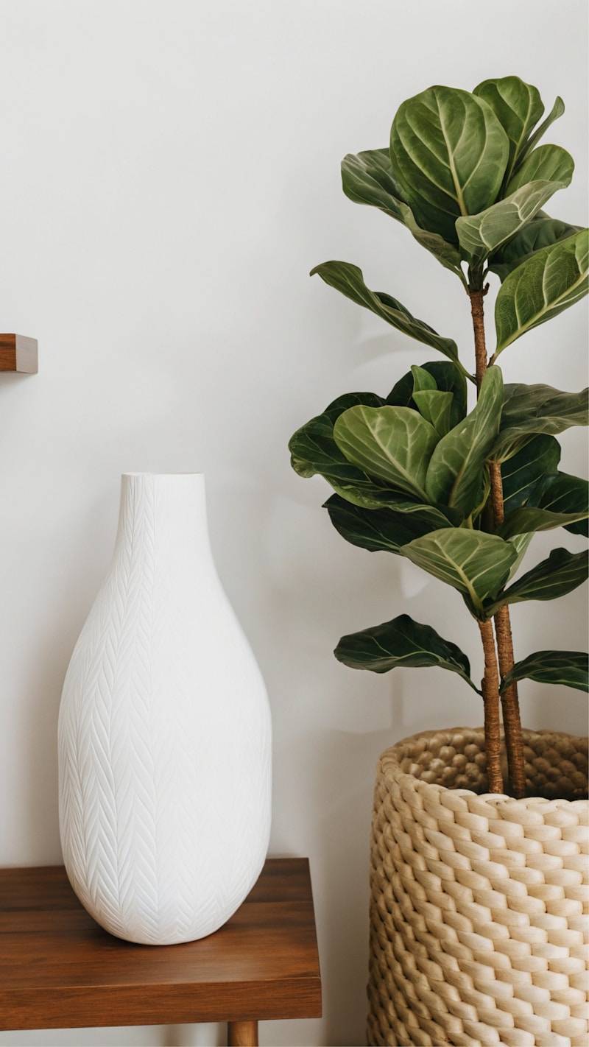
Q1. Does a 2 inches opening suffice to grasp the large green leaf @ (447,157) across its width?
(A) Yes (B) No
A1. B

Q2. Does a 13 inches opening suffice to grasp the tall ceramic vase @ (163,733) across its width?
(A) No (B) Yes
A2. B

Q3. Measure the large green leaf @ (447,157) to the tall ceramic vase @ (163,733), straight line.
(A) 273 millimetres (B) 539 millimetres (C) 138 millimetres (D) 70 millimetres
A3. B

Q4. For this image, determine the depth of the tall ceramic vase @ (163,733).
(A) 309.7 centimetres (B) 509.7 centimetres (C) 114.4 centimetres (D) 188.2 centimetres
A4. C

